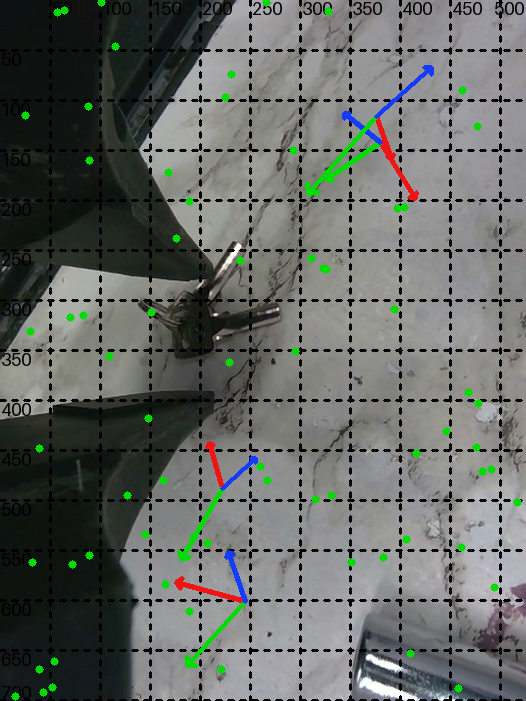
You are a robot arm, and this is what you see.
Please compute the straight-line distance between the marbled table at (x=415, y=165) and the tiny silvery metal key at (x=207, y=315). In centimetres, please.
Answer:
9 cm
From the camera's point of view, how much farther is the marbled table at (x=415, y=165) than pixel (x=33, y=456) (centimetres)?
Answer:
7 cm
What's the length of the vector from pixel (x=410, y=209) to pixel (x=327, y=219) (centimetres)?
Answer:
3 cm
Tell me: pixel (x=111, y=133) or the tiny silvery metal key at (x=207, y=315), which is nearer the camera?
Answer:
pixel (x=111, y=133)
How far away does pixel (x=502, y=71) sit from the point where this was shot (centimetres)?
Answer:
13 cm
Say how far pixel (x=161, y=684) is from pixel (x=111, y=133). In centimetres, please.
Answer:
16 cm
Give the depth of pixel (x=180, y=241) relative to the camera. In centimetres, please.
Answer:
11 cm
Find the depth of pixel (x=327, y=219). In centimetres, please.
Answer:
15 cm
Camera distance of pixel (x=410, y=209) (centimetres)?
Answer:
14 cm
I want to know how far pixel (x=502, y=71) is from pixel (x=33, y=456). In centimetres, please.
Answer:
17 cm
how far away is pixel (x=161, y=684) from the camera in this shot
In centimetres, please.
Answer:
14 cm
